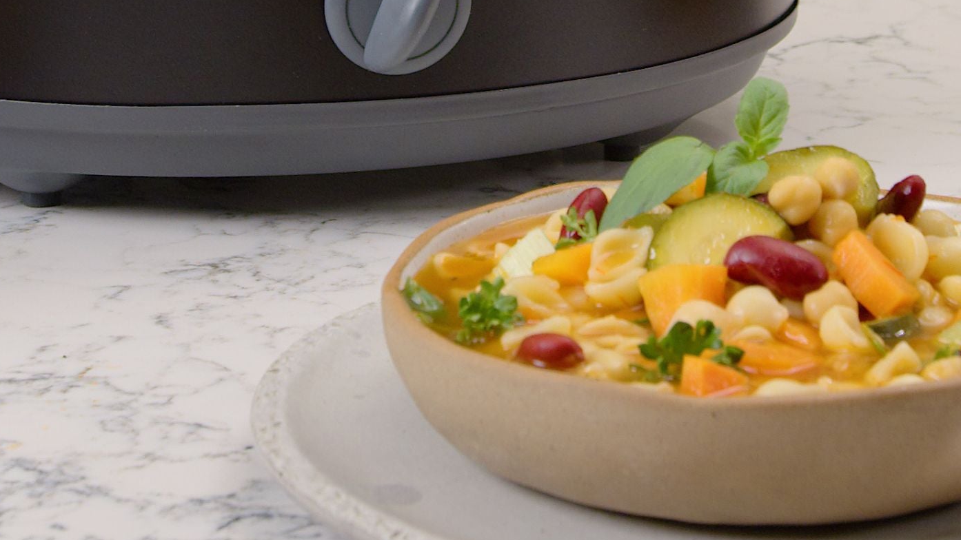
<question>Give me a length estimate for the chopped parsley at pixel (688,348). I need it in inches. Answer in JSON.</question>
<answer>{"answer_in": 0.9}</answer>
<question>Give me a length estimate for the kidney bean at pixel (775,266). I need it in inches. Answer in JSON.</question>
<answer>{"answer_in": 0.9}</answer>
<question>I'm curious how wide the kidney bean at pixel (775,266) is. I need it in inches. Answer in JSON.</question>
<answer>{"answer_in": 0.4}</answer>
